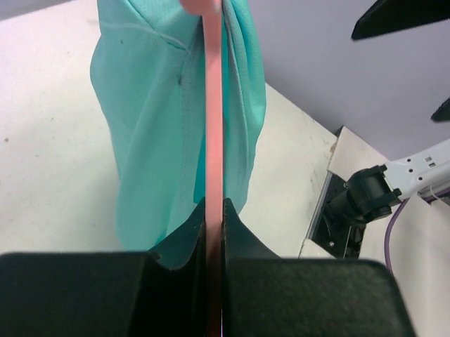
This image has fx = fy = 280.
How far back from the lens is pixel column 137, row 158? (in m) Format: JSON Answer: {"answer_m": 0.183}
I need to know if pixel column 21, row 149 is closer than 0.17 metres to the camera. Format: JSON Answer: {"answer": false}
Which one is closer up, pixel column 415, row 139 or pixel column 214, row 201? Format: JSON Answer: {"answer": "pixel column 214, row 201"}
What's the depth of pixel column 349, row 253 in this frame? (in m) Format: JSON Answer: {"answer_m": 0.554}
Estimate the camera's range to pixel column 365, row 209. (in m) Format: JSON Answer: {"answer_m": 0.477}
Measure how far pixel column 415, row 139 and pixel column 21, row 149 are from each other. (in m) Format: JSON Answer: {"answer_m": 0.860}
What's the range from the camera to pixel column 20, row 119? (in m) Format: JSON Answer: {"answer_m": 0.426}
